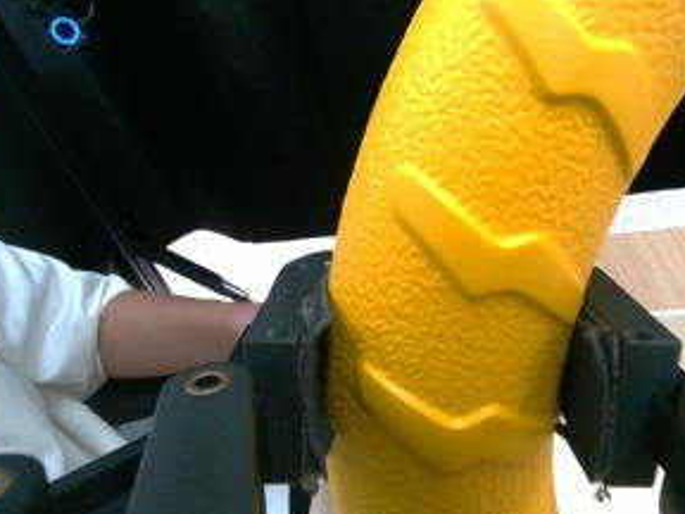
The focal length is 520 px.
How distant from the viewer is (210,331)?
42.2cm

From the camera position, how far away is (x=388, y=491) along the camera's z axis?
0.268ft

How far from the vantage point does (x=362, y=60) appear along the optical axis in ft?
3.658

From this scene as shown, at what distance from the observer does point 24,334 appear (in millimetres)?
428

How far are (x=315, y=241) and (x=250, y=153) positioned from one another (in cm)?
30.3

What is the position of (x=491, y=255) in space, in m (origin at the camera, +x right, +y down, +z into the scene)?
(0.020, 0.000, 0.066)

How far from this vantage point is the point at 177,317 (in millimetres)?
449

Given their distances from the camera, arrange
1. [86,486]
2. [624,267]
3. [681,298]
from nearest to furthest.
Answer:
[86,486], [681,298], [624,267]

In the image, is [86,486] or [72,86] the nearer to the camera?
[86,486]

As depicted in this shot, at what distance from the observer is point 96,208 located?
52.52 inches

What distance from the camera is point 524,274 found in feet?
0.220

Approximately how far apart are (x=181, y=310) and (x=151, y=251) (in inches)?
42.59

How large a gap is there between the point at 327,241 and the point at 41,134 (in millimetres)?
716

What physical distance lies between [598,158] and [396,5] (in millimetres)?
1093

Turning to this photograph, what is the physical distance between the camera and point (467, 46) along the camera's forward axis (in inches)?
2.45

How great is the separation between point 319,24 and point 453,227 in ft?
3.680

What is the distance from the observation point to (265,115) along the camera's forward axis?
4.111ft

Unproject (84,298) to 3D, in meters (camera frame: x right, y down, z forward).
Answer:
(-0.226, 0.037, 0.480)

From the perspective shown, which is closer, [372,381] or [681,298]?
[372,381]

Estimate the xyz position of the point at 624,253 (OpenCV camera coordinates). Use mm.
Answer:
(259, -3, 451)

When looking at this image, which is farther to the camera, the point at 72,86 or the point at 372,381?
the point at 72,86

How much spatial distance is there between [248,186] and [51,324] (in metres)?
0.987

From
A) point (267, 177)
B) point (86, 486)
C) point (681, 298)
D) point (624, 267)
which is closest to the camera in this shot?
point (86, 486)
